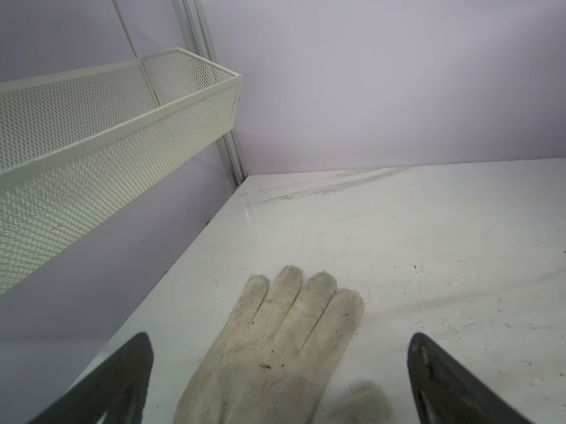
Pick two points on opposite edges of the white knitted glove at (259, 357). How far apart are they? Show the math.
Physical span ≈ 10.1 cm
Edge pixels: (218, 337), (323, 390)
Apparent span = √((323 - 218)² + (390 - 337)²) = 118 px
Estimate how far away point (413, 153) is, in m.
0.446
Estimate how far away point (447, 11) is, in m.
0.340
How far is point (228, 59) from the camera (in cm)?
46.7
